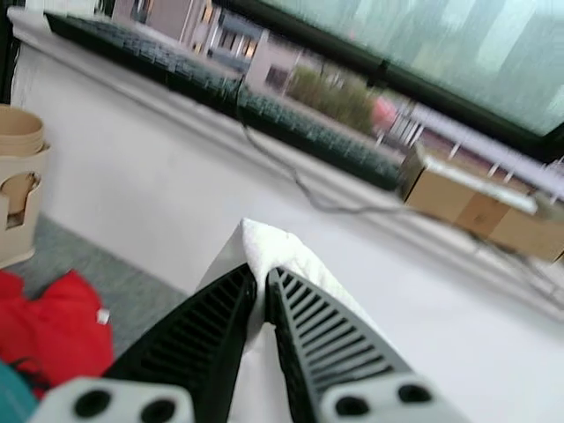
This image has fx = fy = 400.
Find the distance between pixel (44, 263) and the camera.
approx. 51cm

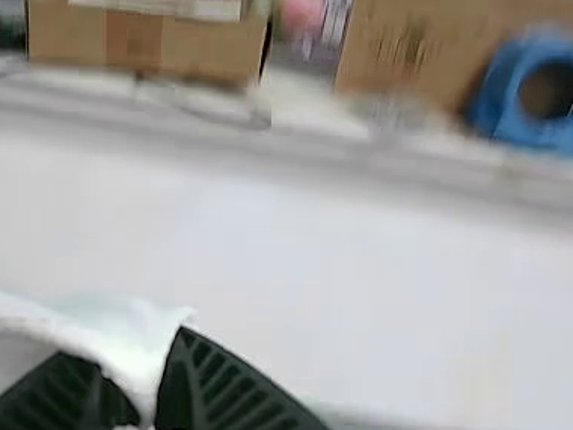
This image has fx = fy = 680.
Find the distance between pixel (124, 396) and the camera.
approx. 11cm

